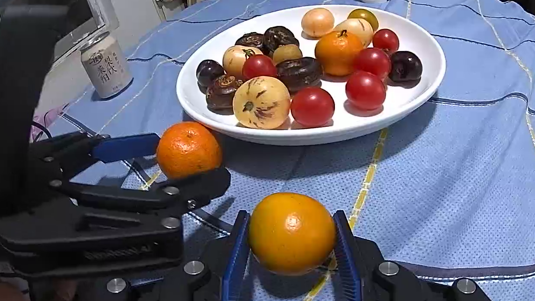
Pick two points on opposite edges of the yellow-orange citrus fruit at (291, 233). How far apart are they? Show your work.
Actual size ≈ 3.5 cm
Edges: (288, 275), (295, 193)
Apparent size = √((295 − 288)² + (275 − 193)²) = 82 px
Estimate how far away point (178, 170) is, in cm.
16.5
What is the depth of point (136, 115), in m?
0.270
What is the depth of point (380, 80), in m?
0.189
